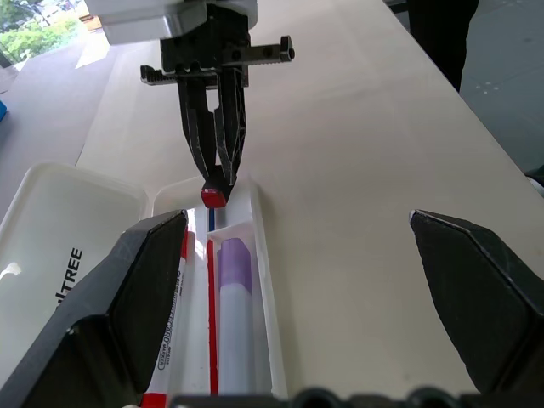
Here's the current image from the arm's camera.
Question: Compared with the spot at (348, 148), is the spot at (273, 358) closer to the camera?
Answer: Yep.

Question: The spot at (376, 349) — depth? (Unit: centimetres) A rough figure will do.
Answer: Approximately 18 cm.

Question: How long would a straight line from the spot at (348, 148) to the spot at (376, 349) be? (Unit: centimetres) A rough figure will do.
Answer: Approximately 16 cm.

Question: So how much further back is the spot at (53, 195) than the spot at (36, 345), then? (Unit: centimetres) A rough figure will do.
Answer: Approximately 18 cm.

